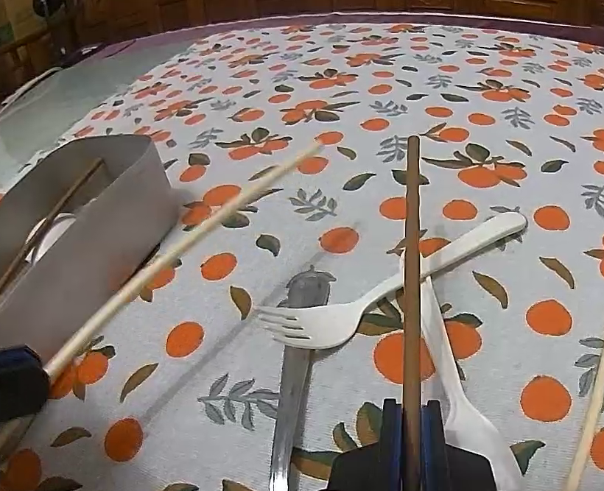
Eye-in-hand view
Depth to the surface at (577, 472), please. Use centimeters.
12.3
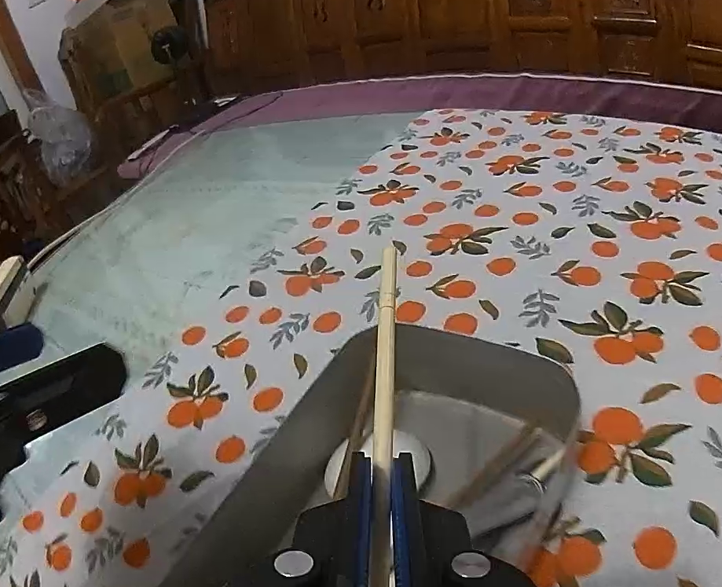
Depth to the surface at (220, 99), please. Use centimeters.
178.2
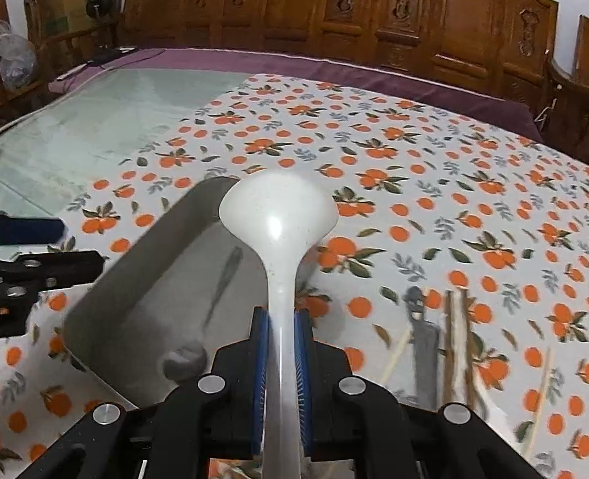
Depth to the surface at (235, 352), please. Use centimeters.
9.6
